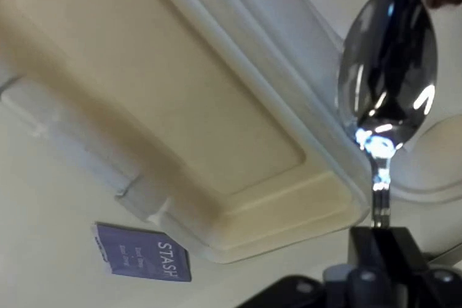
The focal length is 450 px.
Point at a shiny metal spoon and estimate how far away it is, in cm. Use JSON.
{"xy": [389, 57], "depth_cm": 15.3}
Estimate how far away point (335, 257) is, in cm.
35.3
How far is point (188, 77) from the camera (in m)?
0.261
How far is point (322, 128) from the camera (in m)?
0.261
